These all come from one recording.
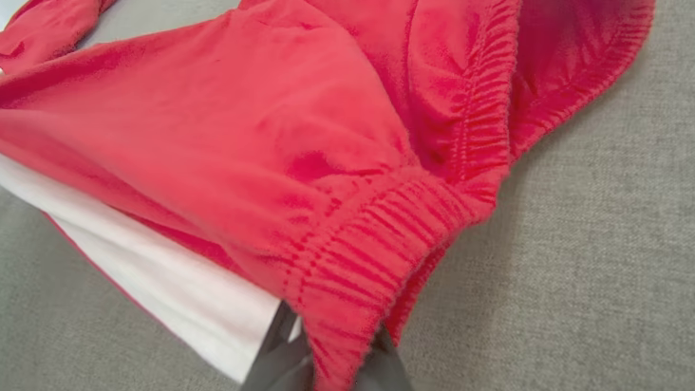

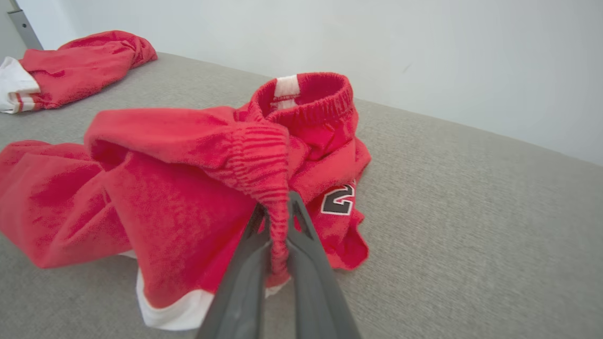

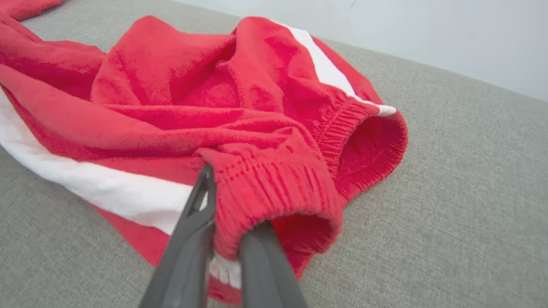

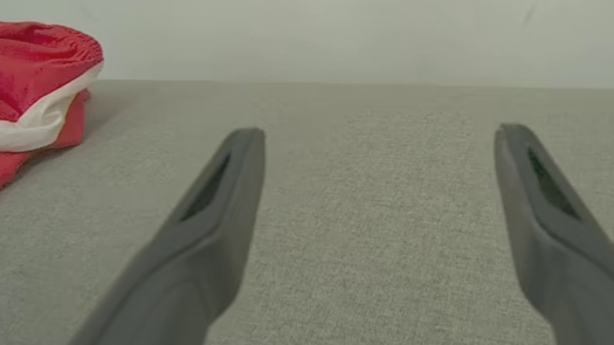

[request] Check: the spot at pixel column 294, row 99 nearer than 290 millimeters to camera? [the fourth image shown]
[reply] No
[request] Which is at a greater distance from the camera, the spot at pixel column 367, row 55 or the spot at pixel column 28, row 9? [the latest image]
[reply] The spot at pixel column 28, row 9, I'd say.
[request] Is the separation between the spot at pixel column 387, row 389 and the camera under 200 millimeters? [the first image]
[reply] Yes
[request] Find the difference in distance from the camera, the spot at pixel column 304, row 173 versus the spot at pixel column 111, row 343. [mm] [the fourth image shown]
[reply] Roughly 286 millimeters farther from the camera.
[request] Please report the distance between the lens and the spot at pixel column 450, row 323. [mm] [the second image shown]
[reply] Maybe 133 millimeters.
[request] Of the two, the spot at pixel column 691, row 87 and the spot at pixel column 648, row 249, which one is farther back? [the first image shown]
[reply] The spot at pixel column 691, row 87 is more distant.
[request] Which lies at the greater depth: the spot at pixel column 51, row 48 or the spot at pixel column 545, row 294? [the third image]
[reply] That's the spot at pixel column 51, row 48.
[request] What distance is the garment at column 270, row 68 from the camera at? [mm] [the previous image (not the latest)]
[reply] Around 211 millimeters.
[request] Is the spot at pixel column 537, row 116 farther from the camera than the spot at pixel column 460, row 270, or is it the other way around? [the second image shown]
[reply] The more distant is the spot at pixel column 537, row 116.
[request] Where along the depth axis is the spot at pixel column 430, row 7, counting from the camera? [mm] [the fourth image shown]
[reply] Roughly 595 millimeters.
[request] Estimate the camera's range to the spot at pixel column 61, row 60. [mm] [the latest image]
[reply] 473 millimeters or so.
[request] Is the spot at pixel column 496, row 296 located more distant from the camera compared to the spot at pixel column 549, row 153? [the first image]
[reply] No
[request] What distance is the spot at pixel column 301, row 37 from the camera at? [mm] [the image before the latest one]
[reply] Around 241 millimeters.
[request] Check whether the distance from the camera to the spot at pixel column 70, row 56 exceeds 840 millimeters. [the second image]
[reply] No
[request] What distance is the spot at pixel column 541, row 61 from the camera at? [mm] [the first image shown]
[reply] 193 millimeters from the camera.
